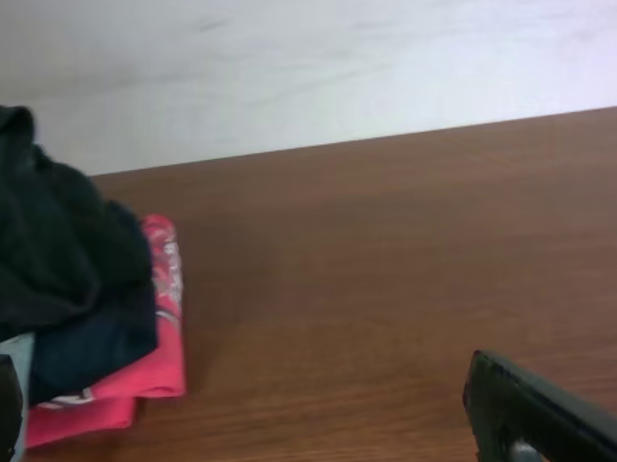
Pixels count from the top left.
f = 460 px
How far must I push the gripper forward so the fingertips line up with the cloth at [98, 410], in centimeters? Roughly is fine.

13

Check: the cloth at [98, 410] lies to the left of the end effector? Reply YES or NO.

YES

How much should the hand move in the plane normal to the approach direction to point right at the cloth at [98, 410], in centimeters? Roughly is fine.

9 left / 16 down

